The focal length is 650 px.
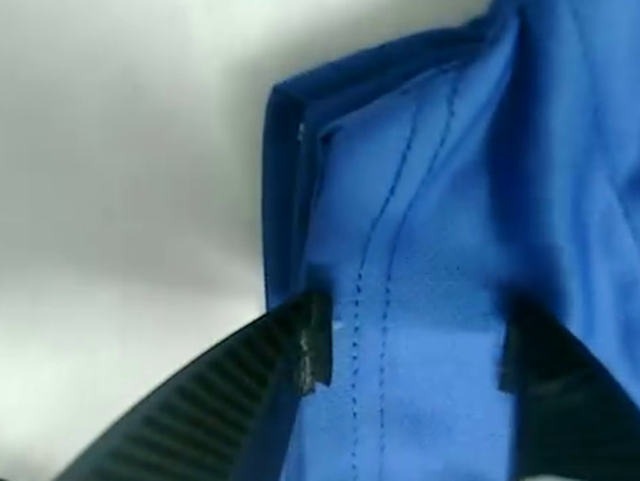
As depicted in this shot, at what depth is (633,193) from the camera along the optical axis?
11.8 centimetres

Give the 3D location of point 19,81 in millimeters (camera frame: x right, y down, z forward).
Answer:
(-52, -28, 115)

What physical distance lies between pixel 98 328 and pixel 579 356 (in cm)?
9.1

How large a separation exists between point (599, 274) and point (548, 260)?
0.01m

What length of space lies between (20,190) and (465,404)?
0.316 feet

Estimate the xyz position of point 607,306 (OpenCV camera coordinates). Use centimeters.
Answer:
(5.7, 1.3, 12.6)

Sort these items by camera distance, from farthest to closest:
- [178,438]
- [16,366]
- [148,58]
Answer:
[16,366], [148,58], [178,438]

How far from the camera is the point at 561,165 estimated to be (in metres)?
0.11

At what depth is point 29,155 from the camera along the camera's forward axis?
120 millimetres

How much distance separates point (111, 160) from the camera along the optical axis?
0.394 feet

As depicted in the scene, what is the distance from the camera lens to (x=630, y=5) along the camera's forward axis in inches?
4.12

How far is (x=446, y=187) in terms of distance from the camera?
117mm

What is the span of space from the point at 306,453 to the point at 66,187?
71 mm

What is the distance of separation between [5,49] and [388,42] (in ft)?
0.21

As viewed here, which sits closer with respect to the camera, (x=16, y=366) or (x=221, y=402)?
(x=221, y=402)

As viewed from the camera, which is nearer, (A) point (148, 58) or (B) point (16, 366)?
(A) point (148, 58)

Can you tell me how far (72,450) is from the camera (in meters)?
0.14

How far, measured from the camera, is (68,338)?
134 mm

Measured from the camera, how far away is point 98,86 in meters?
0.12

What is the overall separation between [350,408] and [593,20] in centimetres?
8.6

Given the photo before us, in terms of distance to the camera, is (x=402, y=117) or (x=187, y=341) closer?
(x=402, y=117)

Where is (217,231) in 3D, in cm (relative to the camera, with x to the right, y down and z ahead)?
(-2.0, -0.2, 12.5)

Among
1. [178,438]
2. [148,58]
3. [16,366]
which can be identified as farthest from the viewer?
[16,366]
